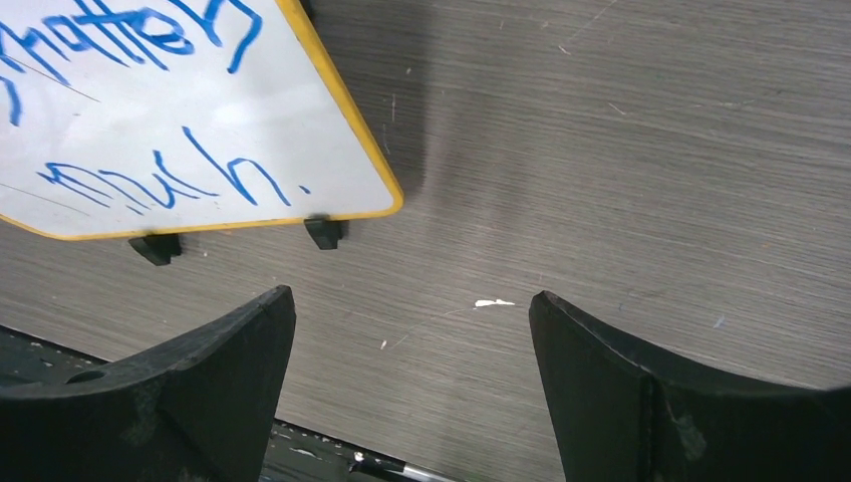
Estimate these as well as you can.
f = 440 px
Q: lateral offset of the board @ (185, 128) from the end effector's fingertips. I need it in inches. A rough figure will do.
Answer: 4 in left, more or less.
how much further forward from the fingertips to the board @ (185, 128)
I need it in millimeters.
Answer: Around 96 mm forward.
